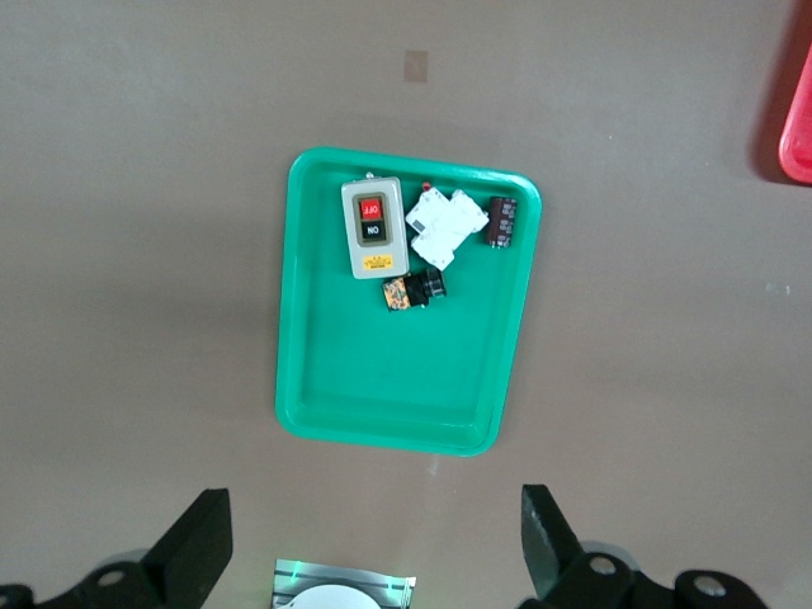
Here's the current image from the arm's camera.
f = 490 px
To fit around the green tray, the fingers should spread 267 millimetres.
